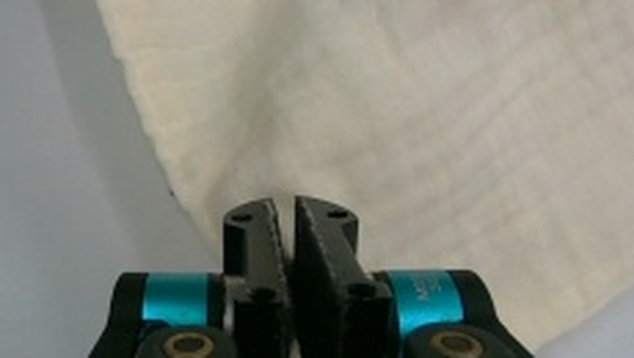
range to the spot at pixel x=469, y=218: 16.3 cm
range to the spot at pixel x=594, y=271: 16.7 cm
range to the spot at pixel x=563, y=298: 16.1 cm
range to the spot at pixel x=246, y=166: 14.6 cm
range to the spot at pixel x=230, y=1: 18.5 cm
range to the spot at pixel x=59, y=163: 16.8 cm
